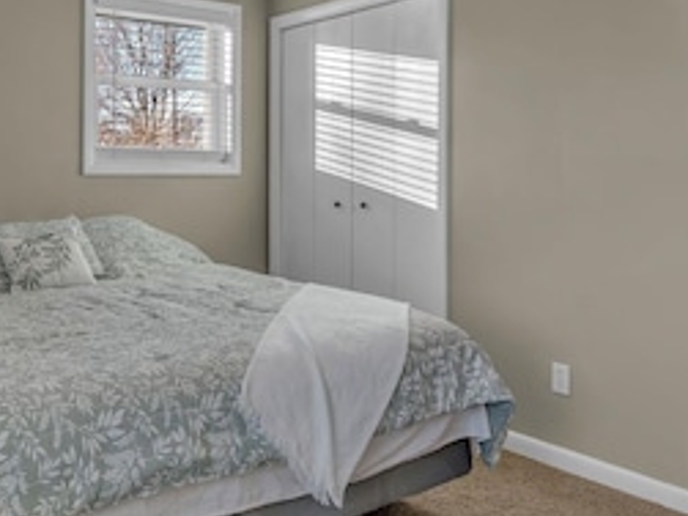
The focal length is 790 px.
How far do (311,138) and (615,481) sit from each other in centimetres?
227

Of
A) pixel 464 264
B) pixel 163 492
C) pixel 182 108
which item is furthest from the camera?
pixel 182 108

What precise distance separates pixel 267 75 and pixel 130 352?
2.90 m

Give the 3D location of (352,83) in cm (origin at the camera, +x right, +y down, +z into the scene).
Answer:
(3, -95, 421)

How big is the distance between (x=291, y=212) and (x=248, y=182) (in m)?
0.33

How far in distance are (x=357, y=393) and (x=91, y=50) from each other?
254 centimetres

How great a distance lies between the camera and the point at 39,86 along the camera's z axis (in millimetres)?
3786

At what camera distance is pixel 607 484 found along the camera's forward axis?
3.32 meters

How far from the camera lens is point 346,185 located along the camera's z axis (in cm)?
431

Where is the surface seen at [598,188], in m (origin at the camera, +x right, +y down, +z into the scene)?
(0.97, -0.29, 3.26)

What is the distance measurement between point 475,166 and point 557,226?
487 mm

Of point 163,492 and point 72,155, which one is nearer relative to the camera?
point 163,492

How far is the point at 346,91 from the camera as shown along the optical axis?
425 cm

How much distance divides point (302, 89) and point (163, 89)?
81 centimetres

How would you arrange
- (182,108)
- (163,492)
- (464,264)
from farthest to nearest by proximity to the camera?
(182,108) → (464,264) → (163,492)

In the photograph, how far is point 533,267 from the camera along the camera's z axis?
3.51 meters

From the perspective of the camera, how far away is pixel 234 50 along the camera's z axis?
15.0ft

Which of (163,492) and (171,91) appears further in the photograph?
(171,91)

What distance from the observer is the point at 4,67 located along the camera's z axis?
3.65m

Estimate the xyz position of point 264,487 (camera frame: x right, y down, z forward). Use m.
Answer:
(-0.24, 0.62, 2.25)

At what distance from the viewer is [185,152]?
14.6ft

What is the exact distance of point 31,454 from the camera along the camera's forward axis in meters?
1.74
